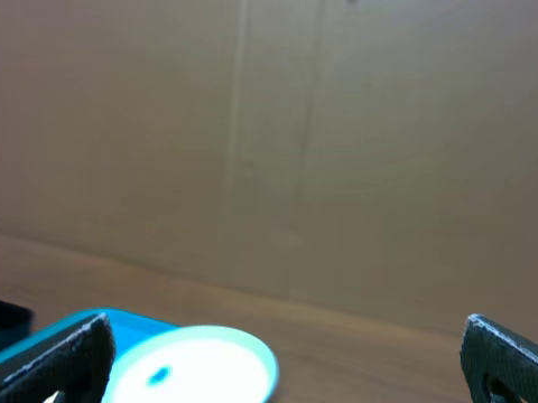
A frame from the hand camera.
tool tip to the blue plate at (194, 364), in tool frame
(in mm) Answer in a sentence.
Seen from the gripper's frame, the fingertips reach the blue plate at (194, 364) by moving 115 mm to the left, 300 mm down and 250 mm forward.
